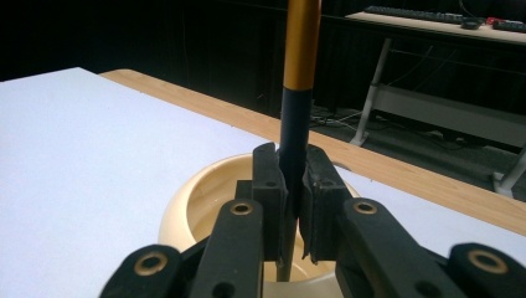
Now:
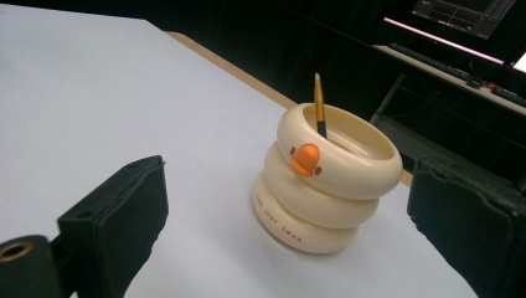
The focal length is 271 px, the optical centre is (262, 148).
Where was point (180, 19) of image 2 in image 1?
[142, 47]
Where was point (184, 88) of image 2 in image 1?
[110, 146]
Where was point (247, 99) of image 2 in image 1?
[195, 134]
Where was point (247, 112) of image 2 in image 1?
[193, 153]
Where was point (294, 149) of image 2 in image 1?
hidden
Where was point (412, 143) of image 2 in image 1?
[419, 105]
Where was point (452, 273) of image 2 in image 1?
out of view
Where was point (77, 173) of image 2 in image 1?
out of view
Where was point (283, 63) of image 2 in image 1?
[261, 61]
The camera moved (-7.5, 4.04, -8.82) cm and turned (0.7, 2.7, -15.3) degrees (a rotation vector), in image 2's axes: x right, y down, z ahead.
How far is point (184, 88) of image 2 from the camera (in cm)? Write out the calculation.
Same point in image 1: (110, 146)
Lens distortion: small
Corrected for the turn = (110, 146) rotated by (-0.7, -2.7, 15.3) degrees = (99, 106)
Shift in x = 99 - 184 = -85 px
Pixels from centre = 99 - 262 = -163 px
Depth = (focal length * move right - pixels from centre * move ahead) / shift = (271 * (-7.5) - (-163) * (-8.82)) / (-85) = (-2032.5 - 1437.66) / (-85) = -3470.16 / (-85) = 40.8 cm
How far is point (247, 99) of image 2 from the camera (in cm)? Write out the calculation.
Same point in image 1: (195, 134)
Lens distortion: small
Corrected for the turn = (195, 134) rotated by (-0.7, -2.7, 15.3) degrees = (187, 118)
Shift in x = 187 - 247 = -60 px
Pixels from centre = 187 - 262 = -75 px
Depth = (focal length * move right - pixels from centre * move ahead) / shift = (271 * (-7.5) - (-75) * (-8.82)) / (-60) = (-2032.5 - 661.5) / (-60) = -2694 / (-60) = 44.9 cm
